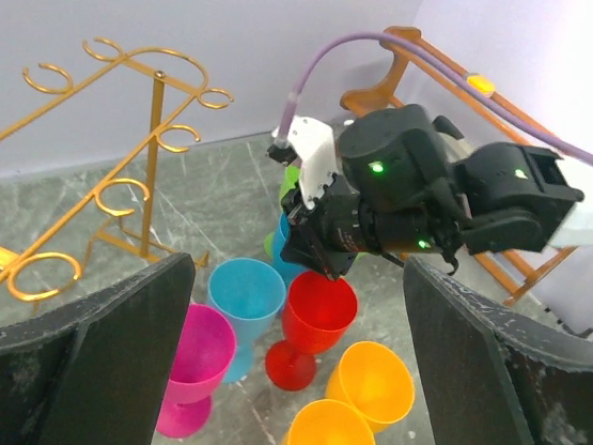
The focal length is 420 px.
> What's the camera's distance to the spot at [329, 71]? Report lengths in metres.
Somewhere near 0.929 metres.
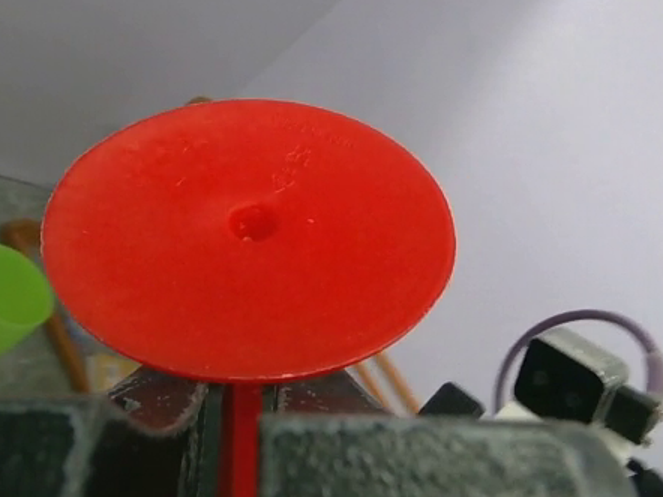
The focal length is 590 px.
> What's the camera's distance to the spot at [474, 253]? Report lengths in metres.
Somewhere near 0.817 metres.
